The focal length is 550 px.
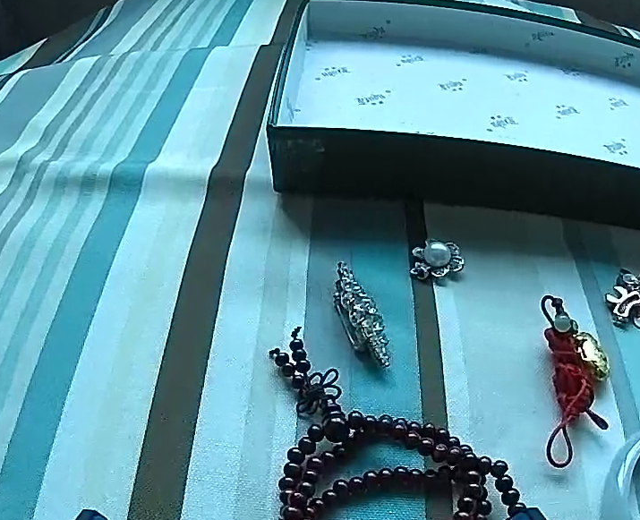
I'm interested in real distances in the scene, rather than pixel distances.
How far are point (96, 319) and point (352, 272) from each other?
10.1 centimetres

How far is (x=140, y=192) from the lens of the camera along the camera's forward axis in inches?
9.90

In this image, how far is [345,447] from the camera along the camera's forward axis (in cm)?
16.0

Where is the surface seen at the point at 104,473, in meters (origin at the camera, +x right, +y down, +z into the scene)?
(-0.068, 0.065, 0.153)

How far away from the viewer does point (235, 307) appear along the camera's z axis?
202 millimetres

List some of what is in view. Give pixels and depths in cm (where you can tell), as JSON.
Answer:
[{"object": "red knot charm", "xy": [574, 368], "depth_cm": 17.4}, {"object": "dark red bead bracelet", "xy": [393, 511]}, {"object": "empty dark green tray", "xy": [536, 189], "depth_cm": 23.3}, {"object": "silver brooch", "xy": [363, 316], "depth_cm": 18.8}, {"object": "pearl flower", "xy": [435, 258], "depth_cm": 21.4}]

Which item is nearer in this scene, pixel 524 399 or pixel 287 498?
pixel 287 498

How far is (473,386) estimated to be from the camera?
0.585 ft

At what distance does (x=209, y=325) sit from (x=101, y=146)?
0.486 ft

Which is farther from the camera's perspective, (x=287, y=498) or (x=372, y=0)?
(x=372, y=0)

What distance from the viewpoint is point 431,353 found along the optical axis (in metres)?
0.188

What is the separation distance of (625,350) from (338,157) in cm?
14.0

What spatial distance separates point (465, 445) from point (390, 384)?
34 mm

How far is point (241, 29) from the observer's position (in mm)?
445

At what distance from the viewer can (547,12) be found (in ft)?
1.716

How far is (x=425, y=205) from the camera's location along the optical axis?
0.807ft

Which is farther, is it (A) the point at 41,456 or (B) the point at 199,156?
(B) the point at 199,156

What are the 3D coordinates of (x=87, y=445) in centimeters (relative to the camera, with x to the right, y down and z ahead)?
(-7.6, 5.8, 16.0)
